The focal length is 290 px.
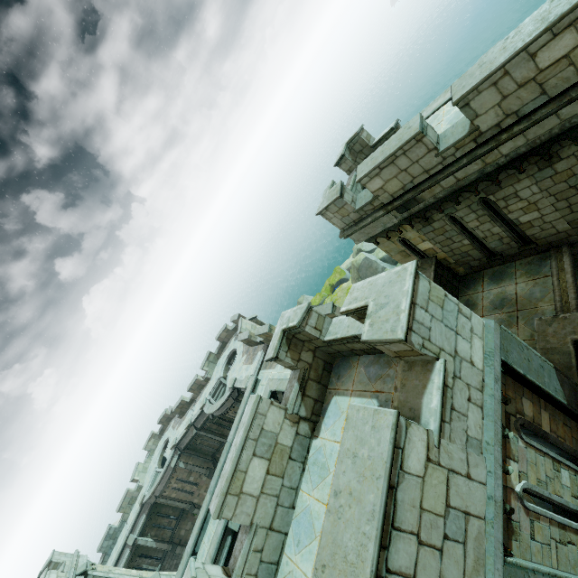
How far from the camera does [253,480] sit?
5605 mm

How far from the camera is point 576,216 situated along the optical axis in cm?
774

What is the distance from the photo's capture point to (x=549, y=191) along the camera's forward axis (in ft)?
24.3

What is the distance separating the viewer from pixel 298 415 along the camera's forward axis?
6.43 metres

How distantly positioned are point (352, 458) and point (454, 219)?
859 cm

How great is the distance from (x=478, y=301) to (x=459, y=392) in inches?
293

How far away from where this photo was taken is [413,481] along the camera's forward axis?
319 cm

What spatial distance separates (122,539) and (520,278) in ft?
140

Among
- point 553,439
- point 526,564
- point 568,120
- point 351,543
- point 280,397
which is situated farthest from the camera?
point 280,397

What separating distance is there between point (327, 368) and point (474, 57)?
8941 cm

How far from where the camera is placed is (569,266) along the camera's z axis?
8180mm

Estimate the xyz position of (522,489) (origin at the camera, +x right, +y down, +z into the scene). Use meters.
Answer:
(3.63, 3.12, 4.49)

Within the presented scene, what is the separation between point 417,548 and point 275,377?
58.9 ft

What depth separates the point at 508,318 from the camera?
8.92 metres

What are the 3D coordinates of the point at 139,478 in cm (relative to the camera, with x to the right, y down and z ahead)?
(-1809, 2289, 3497)

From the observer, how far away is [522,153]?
6715 mm

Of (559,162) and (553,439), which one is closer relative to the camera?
(553,439)

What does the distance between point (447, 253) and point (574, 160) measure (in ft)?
13.8

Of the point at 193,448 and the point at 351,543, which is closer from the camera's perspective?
the point at 351,543

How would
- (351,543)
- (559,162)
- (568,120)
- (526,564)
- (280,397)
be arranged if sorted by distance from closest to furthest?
(351,543)
(526,564)
(568,120)
(559,162)
(280,397)

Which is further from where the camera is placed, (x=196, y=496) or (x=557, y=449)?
(x=196, y=496)

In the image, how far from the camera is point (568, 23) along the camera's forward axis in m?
4.77

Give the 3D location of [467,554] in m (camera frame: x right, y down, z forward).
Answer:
(2.04, 3.04, 3.30)
